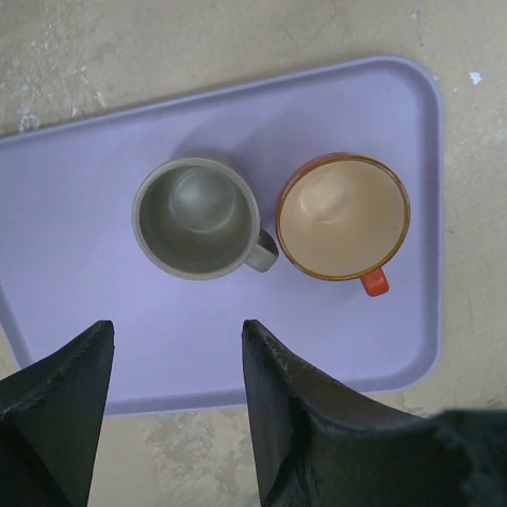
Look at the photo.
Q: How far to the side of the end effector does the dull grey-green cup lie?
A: Right: 0.8 cm
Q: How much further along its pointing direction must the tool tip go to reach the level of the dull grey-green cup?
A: 11.1 cm
